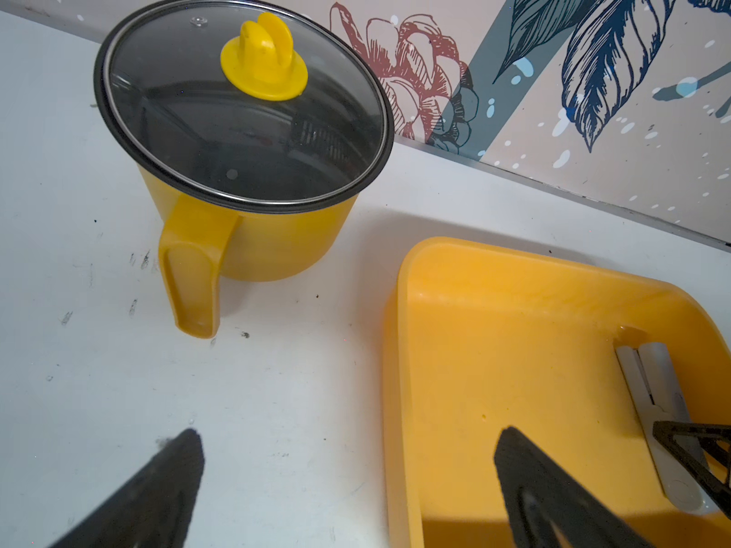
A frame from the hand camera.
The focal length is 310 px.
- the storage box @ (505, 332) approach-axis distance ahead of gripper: 0.19 meters
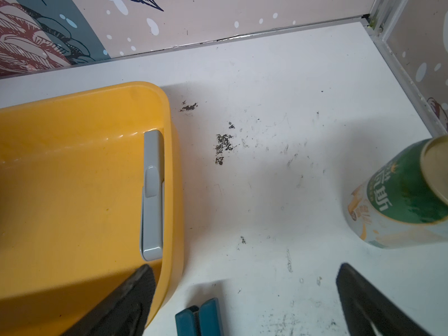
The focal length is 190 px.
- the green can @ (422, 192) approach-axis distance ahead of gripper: 0.04 meters
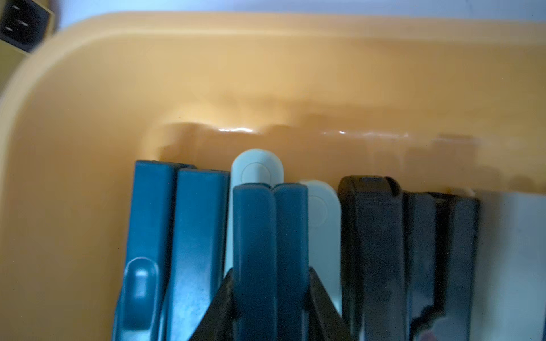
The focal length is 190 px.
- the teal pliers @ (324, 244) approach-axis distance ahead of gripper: 0.01 meters
